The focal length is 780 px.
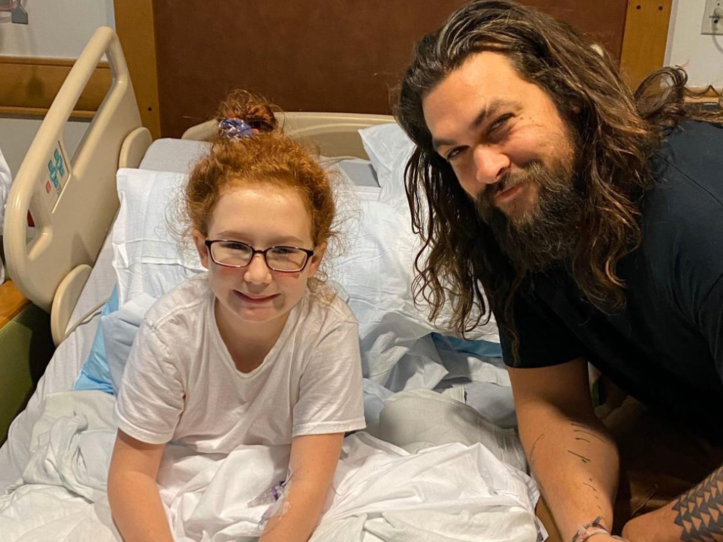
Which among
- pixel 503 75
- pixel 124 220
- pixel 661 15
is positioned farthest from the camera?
pixel 661 15

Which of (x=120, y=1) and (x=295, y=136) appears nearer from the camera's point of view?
(x=295, y=136)

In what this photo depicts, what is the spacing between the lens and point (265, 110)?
1300 mm

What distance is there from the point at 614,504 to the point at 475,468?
0.83 feet

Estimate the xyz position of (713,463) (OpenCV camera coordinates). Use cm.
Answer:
(62, 34, 137)

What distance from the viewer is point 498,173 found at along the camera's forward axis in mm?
1098

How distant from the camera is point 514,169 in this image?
43.6 inches

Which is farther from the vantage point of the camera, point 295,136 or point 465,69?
point 295,136

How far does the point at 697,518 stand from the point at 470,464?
36 centimetres

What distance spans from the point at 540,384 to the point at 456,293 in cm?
22

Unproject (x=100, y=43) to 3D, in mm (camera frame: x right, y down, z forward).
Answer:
(-695, -605, 2095)

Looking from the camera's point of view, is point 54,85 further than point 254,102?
Yes

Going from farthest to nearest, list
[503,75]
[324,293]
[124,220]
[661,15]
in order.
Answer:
[661,15] > [124,220] > [324,293] > [503,75]

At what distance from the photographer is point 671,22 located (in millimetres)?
2327

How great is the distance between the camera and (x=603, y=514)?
4.00 ft

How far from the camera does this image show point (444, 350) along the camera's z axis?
5.97 feet

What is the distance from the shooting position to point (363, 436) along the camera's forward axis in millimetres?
1411

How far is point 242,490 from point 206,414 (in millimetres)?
140

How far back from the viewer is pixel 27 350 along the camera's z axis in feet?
6.20

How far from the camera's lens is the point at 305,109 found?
251cm

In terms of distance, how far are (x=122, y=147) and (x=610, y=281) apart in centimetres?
157

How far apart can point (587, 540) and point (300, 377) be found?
513 millimetres

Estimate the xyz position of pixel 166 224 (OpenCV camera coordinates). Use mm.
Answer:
(-458, -110, 1844)
